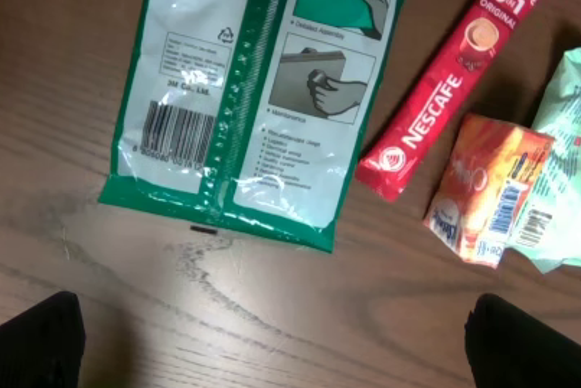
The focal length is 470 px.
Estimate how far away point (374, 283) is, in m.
0.30
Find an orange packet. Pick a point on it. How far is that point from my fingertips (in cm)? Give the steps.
Where the fingertips would meet: pixel (267, 319), depth ≈ 9.5 cm
Orange packet: pixel (500, 152), depth ≈ 23.2 cm
Forward = object depth − fingertip depth = 23.2 − 9.5 = 13.7 cm
Right of the fingertips ≈ 11.5 cm
Down from the fingertips ≈ -3.4 cm
Distance = √(forward² + right² + down²) = √(13.7² + 11.5² + (-3.4)²) = 18.2 cm
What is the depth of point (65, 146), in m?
0.27
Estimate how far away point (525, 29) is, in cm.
26.8
